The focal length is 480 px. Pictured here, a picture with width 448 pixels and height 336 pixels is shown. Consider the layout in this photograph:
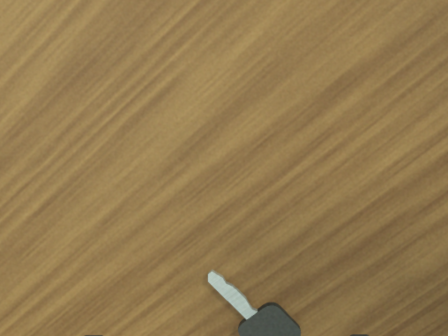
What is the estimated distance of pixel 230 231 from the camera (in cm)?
23.9

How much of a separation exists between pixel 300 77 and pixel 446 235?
10.7cm

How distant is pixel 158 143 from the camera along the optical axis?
226 mm

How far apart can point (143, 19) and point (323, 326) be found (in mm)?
178

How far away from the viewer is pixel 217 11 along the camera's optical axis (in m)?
0.207

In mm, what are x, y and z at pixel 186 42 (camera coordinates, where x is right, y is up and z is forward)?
(-16, 54, 212)

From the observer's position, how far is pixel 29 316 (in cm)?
25.9

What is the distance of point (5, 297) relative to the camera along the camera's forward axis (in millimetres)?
256

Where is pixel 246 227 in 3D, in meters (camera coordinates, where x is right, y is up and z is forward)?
(0.011, -0.030, 0.238)

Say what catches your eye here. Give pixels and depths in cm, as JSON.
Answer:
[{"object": "key", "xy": [259, 320], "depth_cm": 25.0}]

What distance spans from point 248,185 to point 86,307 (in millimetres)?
110

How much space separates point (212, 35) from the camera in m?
0.210

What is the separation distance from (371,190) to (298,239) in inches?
1.70

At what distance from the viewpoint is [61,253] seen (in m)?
0.247

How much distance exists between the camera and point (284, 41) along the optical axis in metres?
0.210
